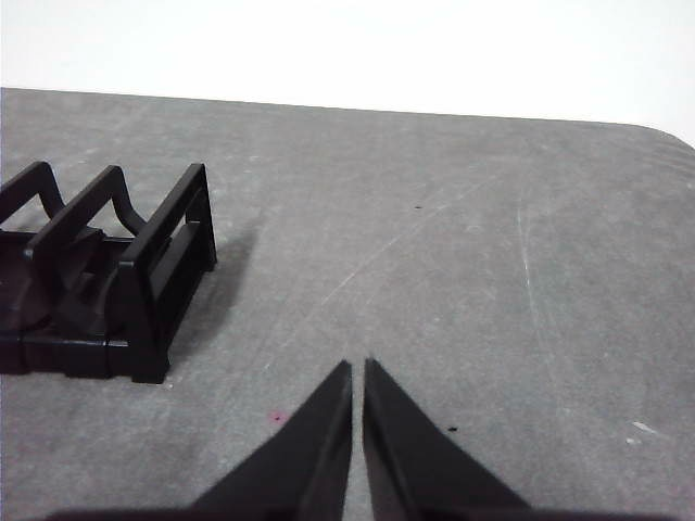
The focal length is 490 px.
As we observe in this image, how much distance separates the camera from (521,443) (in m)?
0.248

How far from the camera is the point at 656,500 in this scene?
0.225 meters

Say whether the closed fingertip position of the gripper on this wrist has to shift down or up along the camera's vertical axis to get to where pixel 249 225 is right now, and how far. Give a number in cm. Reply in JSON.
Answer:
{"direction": "up", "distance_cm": 5.8}

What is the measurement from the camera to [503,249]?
0.403m

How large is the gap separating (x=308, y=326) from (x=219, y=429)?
0.088m

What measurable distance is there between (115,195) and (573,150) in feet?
1.715

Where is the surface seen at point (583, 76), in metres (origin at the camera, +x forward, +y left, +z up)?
(0.661, -0.306, 0.246)

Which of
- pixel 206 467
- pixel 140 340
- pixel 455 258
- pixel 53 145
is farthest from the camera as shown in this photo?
pixel 53 145

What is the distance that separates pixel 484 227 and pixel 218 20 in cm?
45.7

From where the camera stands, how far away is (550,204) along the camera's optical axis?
0.476m

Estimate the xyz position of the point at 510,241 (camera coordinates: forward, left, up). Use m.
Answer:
(0.413, -0.131, 0.015)

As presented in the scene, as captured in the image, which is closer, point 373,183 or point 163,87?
point 373,183

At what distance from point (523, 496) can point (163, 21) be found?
0.675m

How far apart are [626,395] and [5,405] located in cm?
33.2

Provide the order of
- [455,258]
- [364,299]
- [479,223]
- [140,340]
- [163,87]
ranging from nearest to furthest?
[140,340] < [364,299] < [455,258] < [479,223] < [163,87]

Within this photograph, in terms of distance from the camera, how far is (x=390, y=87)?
68.1 centimetres

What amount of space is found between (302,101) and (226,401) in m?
0.526

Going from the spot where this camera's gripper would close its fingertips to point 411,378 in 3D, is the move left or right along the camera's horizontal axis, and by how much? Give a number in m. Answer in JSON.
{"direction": "right", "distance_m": 0.030}

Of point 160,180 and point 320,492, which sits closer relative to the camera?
point 320,492

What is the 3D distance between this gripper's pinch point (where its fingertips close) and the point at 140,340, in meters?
0.169

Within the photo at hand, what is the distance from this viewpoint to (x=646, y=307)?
34.7 centimetres

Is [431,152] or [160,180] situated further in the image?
[431,152]

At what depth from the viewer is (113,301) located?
0.934ft

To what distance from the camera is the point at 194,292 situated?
1.083ft

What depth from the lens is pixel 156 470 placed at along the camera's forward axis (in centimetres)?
22.5

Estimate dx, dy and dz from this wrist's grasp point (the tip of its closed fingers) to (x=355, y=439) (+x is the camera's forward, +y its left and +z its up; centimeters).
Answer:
(12.1, 0.1, -6.0)

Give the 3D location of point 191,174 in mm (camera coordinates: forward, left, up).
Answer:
(308, 103, 53)
